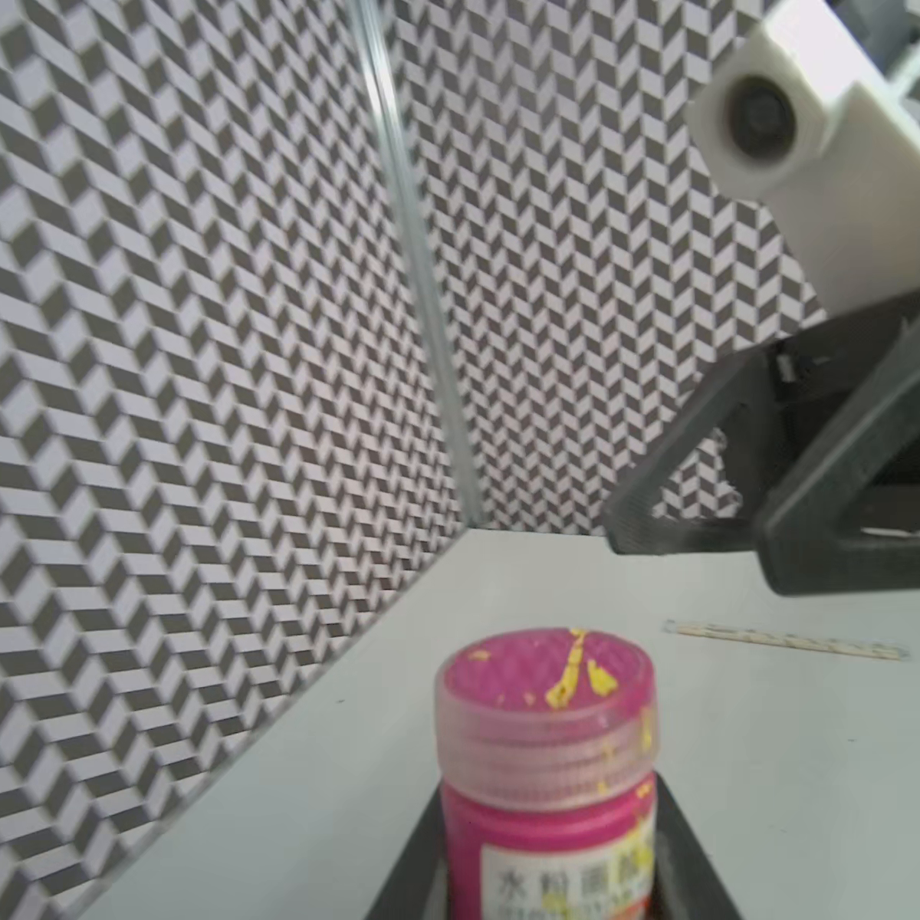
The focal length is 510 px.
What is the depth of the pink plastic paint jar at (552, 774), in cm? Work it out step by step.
Real span ≈ 3.0 cm
Edges: (443, 774), (653, 774)
Apparent span = 653 - 443 = 210 px
Distance = focal length · real span / apparent span = 510 · 3.0 / 210 = 7.3 cm
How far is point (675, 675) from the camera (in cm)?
49.0
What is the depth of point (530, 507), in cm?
83.4
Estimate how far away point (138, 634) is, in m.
0.43
